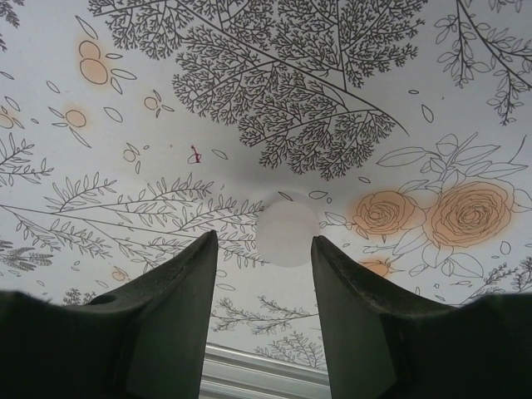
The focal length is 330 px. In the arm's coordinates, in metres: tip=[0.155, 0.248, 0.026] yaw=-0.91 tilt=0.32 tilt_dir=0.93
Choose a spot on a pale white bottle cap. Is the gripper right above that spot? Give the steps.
Pale white bottle cap: at (287, 224)
Going straight down, the gripper lands at: (266, 222)
Error right in the picture ≈ 0.010 m
Error up in the picture ≈ 0.000 m
Picture right, in the arm's axes = (cos(yaw), sin(yaw)) = (cos(-0.91), sin(-0.91)) = (0.614, -0.790)
Picture up, in the arm's axes = (-sin(yaw), cos(yaw)) = (0.790, 0.614)
Move = error right × picture right + error up × picture up = 0.010 × (0.614, -0.790) + 0.000 × (0.790, 0.614) = (0.006, -0.008) m
Goal = tip + move = (0.155, 0.248) + (0.006, -0.008) = (0.161, 0.240) m
Distance to move = √(0.006² + (-0.008)²) = 0.010 m
Lined up (within 0.02 m)? 0.010 < 0.02, so yes
